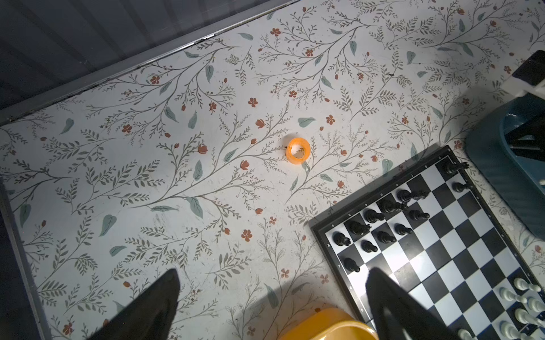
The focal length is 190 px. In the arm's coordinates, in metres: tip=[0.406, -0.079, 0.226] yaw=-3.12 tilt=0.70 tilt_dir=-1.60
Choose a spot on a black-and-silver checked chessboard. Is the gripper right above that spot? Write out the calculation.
Black-and-silver checked chessboard: pixel (453, 262)
Where the gripper would land: (265, 237)
Error right in the picture ≈ 0.290 m
Error up in the picture ≈ -0.038 m
Picture right, in the arm's axes = (cos(yaw), sin(yaw)) = (cos(-3.12), sin(-3.12)) = (-1.000, -0.022)
Picture up, in the arm's axes = (-sin(yaw), cos(yaw)) = (0.022, -1.000)
Move = error right * picture right + error up * picture up = 0.290 * (-1.000, -0.022) + (-0.038) * (0.022, -1.000) = (-0.291, 0.032) m
Target = tip + move = (0.406, -0.079) + (-0.291, 0.032) = (0.115, -0.047) m
Distance to move = sqrt((-0.291)^2 + 0.032^2) = 0.293 m
Lined up (within 0.02 m)? 0.293 >= 0.02, so no
